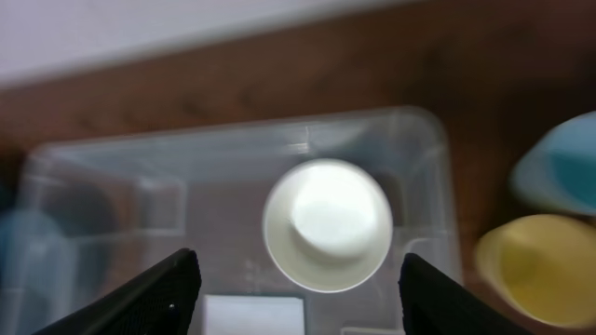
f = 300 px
Prompt: Sideways, where's the white bowl at (x=328, y=222) compared to the fingertips?
Response: Right 3.4cm

Prompt: Compute the distance along the gripper's forward axis from the finger tips to the container at (x=143, y=195).
Response: Approx. 31.1cm

Prompt: Forward gap along the gripper's pointing direction between gripper tips and the white bowl at (x=328, y=222)?
Response: Approx. 19.5cm

